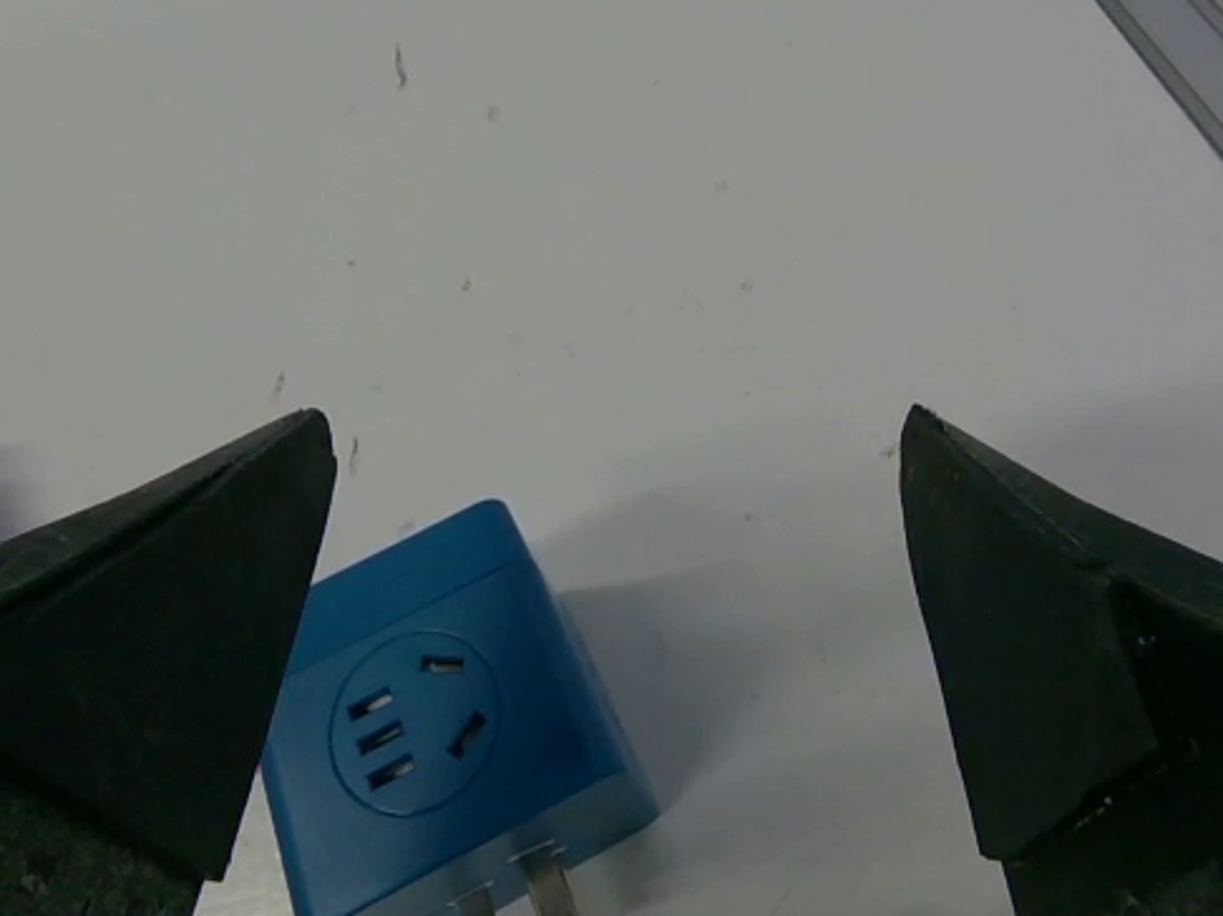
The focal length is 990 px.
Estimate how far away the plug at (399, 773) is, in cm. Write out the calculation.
Actual span ≈ 6.0 cm
Edges: (277, 831), (598, 680)
Apparent span = √((598 - 277)² + (831 - 680)²) = 355 px
Depth = focal length · actual span / apparent span = 990 · 6.0 / 355 = 16.7 cm
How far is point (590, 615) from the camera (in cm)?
24.1
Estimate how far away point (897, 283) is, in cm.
28.6
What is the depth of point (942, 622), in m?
0.13
